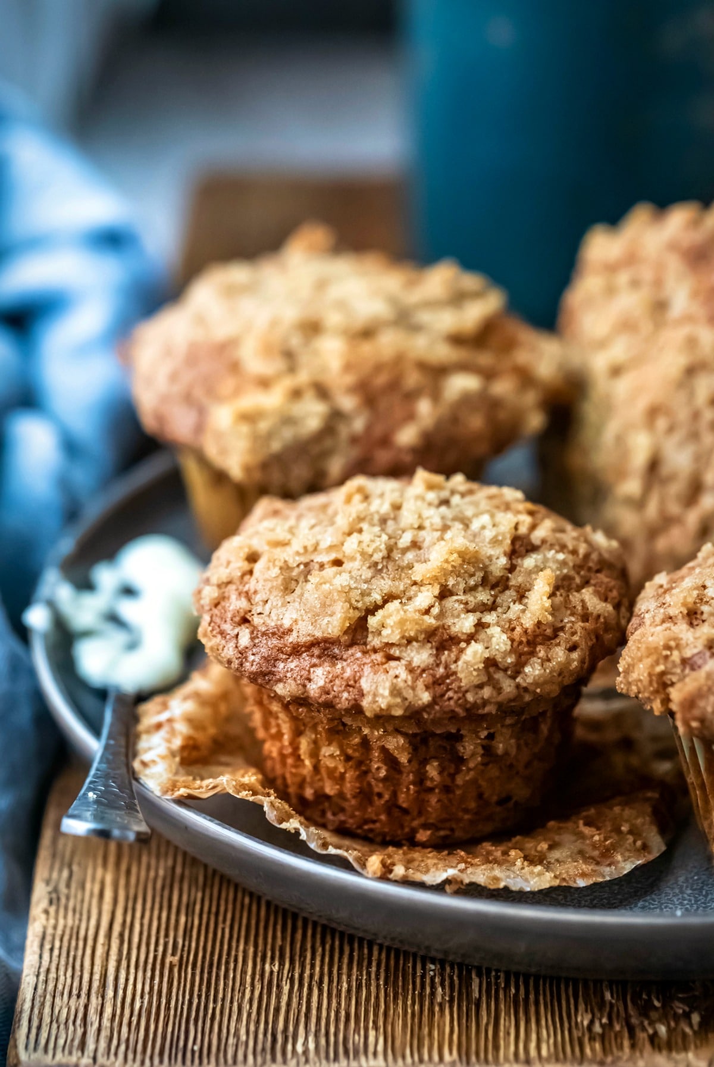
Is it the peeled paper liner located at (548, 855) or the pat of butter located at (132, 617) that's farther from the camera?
The pat of butter
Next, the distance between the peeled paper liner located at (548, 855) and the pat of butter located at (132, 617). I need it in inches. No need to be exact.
4 in
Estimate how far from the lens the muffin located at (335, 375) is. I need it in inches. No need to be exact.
14 in
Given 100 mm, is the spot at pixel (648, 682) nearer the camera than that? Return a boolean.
False
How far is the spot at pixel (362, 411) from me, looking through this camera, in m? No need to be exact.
0.35 m
